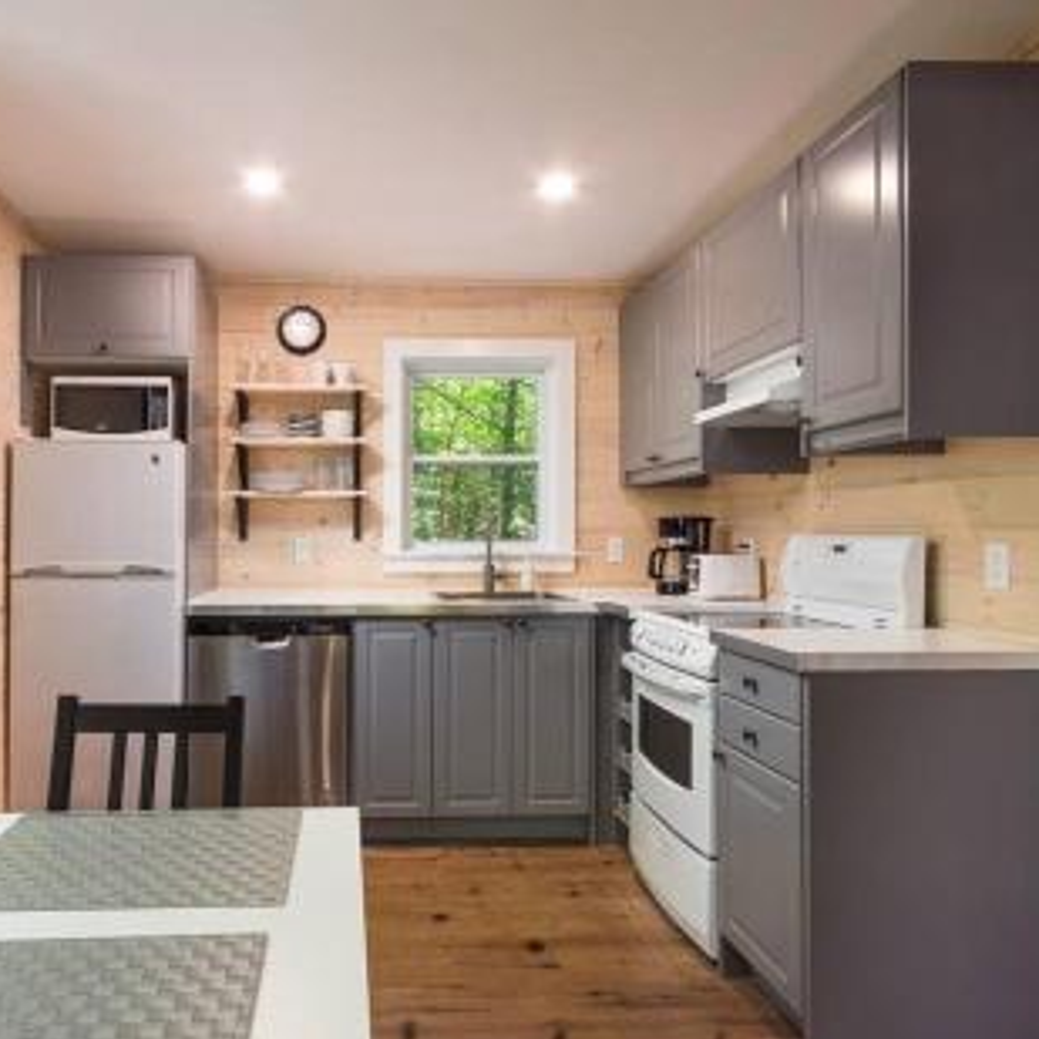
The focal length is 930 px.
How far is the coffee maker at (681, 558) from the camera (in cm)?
394.5
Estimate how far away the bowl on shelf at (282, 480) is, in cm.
416.8
